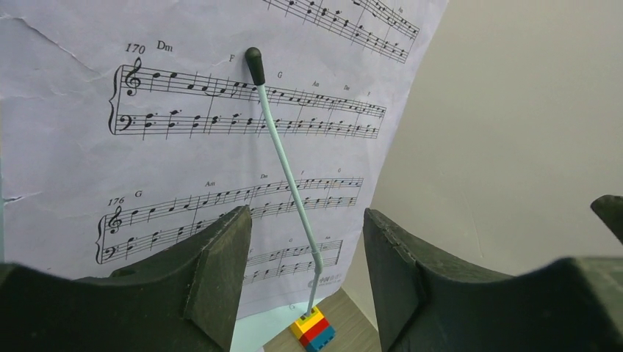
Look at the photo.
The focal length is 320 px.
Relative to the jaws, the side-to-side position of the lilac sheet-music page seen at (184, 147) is 43 mm to the left.
